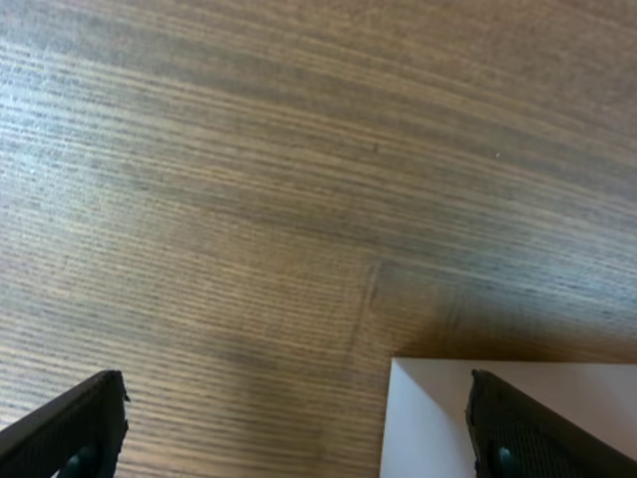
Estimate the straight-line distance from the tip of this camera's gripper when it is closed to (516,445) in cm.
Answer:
4.4

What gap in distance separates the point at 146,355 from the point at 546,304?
0.16m

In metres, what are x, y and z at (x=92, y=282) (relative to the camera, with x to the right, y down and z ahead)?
(-0.079, 0.015, 0.146)

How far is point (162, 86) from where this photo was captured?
0.15 metres

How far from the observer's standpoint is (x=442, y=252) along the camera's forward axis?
0.17m

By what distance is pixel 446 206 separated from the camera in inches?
6.65

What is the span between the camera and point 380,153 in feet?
0.53

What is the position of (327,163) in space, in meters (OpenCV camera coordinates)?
(0.003, -0.028, 0.159)

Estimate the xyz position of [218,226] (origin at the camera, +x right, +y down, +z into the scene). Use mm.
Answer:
(-36, -5, 153)

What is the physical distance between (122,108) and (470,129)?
0.420ft

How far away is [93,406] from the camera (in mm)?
79

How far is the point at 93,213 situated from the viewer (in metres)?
0.14

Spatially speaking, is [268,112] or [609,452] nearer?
[609,452]

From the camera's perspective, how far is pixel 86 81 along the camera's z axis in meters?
0.14

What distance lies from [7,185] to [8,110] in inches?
0.97

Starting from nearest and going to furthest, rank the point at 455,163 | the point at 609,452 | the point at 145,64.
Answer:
the point at 609,452 < the point at 145,64 < the point at 455,163

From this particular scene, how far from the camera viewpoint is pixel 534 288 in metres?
0.18

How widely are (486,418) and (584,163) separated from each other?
0.442 ft

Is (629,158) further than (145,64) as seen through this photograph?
Yes

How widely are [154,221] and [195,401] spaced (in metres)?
0.07

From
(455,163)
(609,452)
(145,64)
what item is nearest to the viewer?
(609,452)

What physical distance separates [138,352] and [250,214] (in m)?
0.06

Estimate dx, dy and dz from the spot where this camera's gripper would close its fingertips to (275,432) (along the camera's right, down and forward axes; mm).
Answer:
(-11, 39, 67)

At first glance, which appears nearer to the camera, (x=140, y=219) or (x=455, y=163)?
(x=140, y=219)

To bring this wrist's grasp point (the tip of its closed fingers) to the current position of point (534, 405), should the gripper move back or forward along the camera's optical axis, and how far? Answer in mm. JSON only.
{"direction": "back", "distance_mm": 19}

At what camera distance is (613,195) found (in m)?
0.18

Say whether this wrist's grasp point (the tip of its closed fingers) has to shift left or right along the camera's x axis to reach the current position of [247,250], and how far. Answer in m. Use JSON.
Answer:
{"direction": "left", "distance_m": 0.020}
